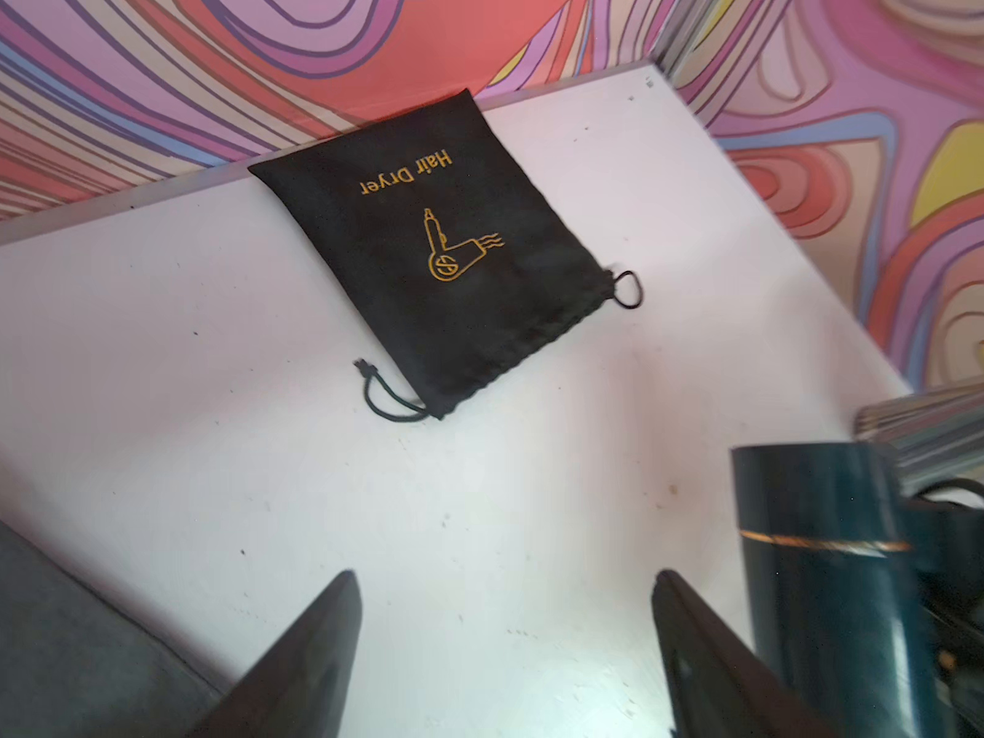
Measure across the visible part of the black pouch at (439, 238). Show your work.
True size: about 23.5 cm
Opposite edges: (381, 122), (506, 370)
Apparent size = sqrt((506 - 381)^2 + (370 - 122)^2) = 278 px
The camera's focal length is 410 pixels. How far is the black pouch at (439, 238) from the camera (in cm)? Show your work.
Depth = focal length * true size / apparent size = 410 * 23.5 / 278 = 34.7 cm
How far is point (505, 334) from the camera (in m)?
0.332
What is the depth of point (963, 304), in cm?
42.5
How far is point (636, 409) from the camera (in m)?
0.351
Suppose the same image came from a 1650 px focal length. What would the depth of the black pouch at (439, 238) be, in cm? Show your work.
Depth = focal length * true size / apparent size = 1650 * 23.5 / 278 = 139.5 cm
